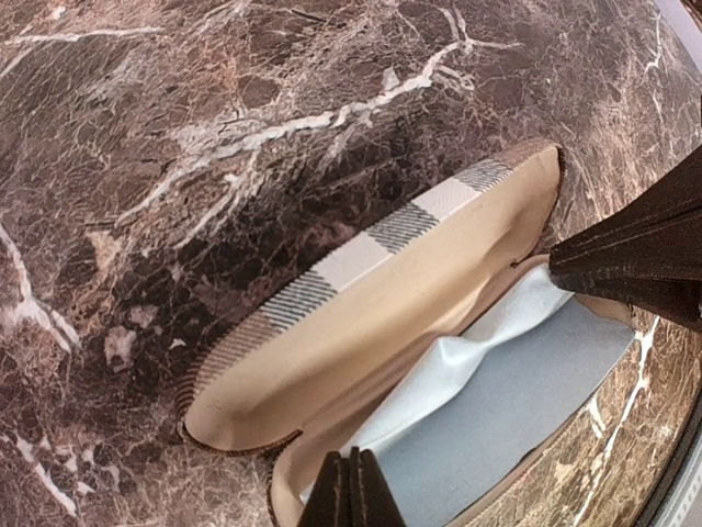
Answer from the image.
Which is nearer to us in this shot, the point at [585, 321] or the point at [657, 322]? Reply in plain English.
The point at [585, 321] is closer.
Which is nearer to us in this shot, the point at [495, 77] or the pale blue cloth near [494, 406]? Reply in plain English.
The pale blue cloth near [494, 406] is closer.
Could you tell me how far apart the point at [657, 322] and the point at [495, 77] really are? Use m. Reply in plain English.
Just about 0.195 m.
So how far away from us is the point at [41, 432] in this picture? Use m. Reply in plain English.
It's roughly 0.104 m from the lens.
